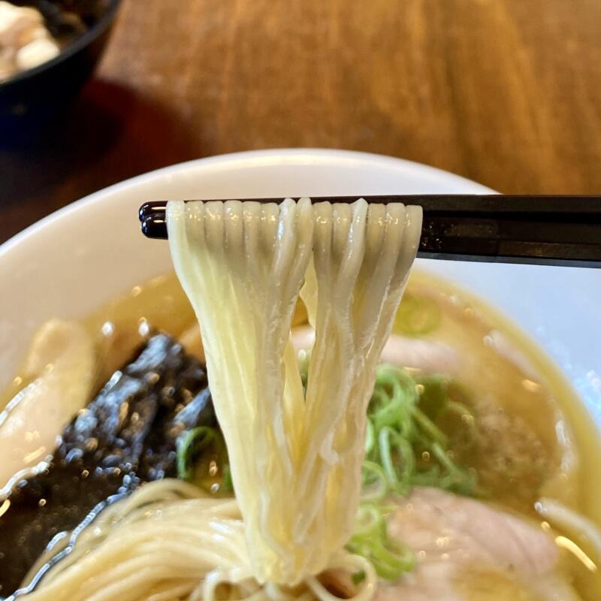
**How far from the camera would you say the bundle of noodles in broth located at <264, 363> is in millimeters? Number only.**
193

